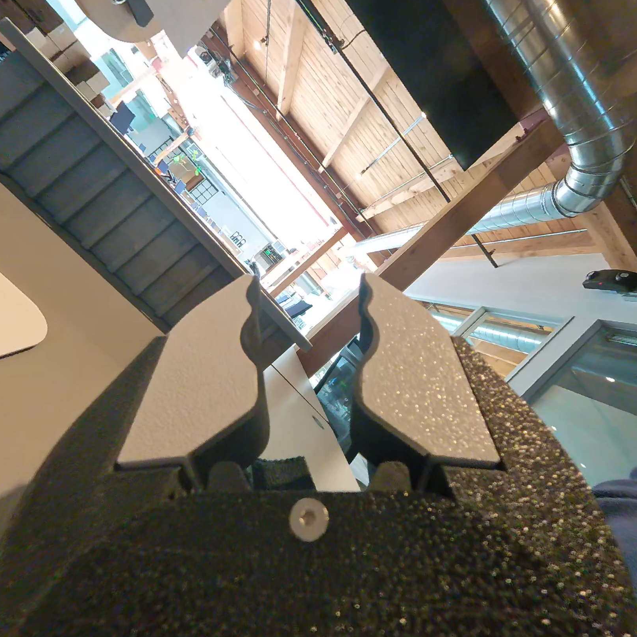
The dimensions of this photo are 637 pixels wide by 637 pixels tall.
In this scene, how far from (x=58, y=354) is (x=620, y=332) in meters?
3.027

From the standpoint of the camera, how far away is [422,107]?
2.021 metres

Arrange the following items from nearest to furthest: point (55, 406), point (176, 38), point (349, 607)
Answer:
point (349, 607) → point (55, 406) → point (176, 38)

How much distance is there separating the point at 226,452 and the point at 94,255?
341 millimetres

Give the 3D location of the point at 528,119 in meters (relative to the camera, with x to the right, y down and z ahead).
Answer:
(1.411, -1.350, 2.100)

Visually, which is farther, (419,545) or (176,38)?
(176,38)

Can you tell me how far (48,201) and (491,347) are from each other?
429.7cm

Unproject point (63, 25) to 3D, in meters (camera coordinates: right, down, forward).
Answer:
(-1.461, -1.682, 1.703)

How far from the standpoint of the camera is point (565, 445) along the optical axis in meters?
2.076

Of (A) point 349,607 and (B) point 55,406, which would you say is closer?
(A) point 349,607

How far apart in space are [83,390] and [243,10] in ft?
20.325

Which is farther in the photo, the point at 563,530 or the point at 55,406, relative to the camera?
the point at 55,406

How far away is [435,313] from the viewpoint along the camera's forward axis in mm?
4413

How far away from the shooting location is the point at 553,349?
235.0cm

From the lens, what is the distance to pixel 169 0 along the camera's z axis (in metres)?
0.171

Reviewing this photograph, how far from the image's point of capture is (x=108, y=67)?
186.62 inches

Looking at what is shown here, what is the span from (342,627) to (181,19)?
0.276 metres

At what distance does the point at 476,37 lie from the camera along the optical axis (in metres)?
2.002

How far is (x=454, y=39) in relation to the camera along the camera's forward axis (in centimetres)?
197.6

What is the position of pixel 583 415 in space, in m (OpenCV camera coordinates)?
(1.747, 0.632, 2.168)

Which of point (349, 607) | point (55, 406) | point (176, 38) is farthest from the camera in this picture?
point (176, 38)

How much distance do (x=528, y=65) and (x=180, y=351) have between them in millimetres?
2328

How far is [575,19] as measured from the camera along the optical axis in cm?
148.3
